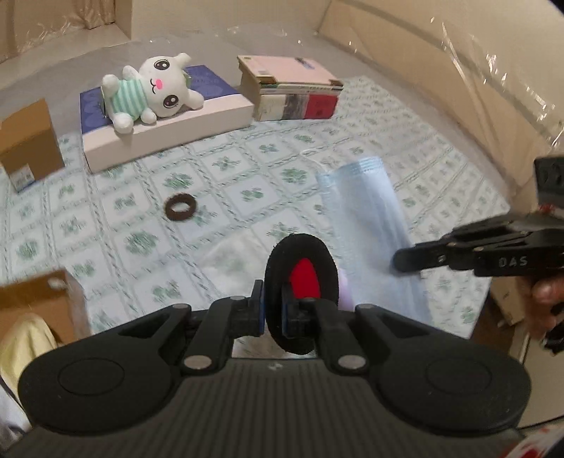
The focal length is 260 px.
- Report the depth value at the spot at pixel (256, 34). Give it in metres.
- 1.108m
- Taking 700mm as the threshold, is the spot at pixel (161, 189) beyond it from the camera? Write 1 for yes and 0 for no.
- 0
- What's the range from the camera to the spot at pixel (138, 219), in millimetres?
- 367mm
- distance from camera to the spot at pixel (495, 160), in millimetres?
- 953mm
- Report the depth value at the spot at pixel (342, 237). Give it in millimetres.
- 209mm
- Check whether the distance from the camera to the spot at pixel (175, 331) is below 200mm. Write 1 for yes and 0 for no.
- 1
